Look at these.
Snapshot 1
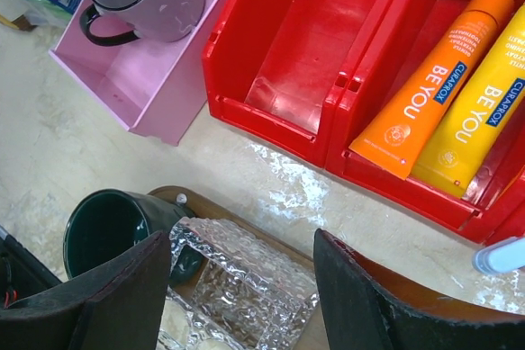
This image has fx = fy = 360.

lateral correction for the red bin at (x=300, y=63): right
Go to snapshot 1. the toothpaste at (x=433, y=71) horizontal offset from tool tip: right: 13cm
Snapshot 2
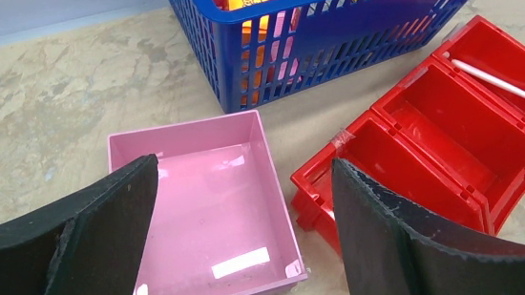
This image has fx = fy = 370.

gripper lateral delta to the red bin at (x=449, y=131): right: 25cm
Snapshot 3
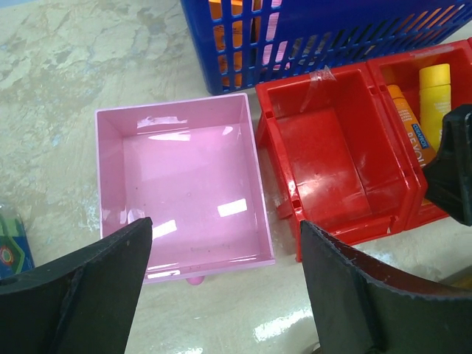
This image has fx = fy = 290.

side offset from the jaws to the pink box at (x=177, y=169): left: 6cm
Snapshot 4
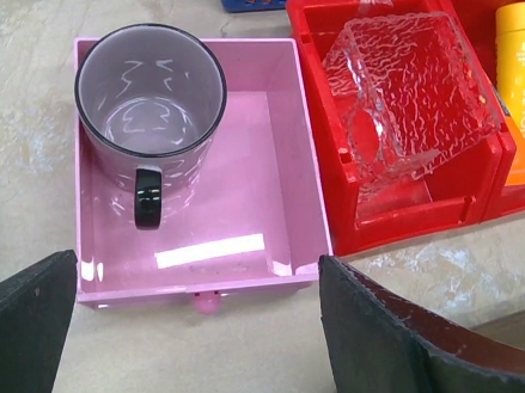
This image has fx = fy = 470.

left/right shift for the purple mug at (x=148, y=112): left: 4cm
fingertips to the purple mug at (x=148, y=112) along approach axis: 19cm
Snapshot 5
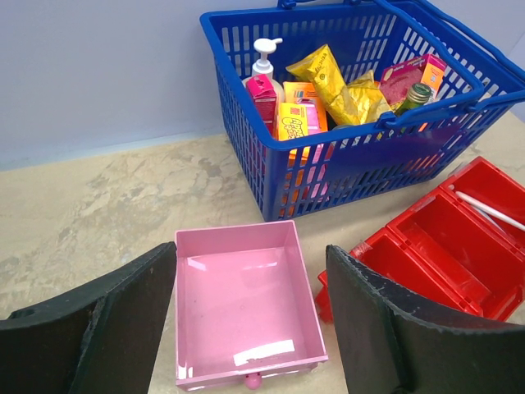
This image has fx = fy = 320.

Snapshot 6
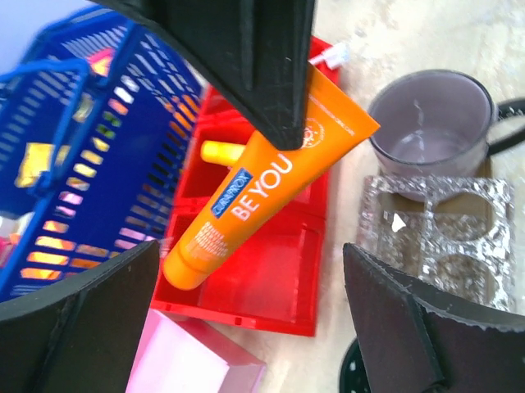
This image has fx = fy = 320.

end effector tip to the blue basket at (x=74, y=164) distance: 27cm
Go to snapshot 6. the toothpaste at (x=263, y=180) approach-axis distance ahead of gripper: 3cm
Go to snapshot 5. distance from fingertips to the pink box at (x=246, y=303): 28cm
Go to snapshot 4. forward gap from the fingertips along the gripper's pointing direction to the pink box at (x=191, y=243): 11cm
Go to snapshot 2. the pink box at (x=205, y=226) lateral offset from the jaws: left: 5cm
